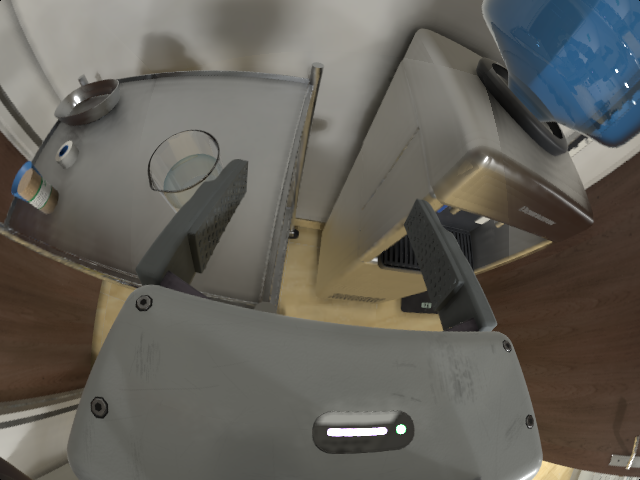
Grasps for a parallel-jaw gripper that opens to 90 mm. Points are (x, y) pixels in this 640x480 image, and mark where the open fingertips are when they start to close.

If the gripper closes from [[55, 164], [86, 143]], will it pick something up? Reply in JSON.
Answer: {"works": true}

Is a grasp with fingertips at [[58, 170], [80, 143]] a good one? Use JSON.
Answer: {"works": true}

